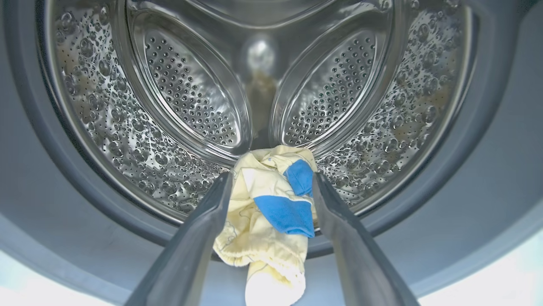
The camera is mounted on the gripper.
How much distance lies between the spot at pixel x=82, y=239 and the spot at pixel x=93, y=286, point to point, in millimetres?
35 millimetres.
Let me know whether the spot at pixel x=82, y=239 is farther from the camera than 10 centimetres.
Yes.
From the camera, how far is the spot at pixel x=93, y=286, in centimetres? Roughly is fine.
14 centimetres.
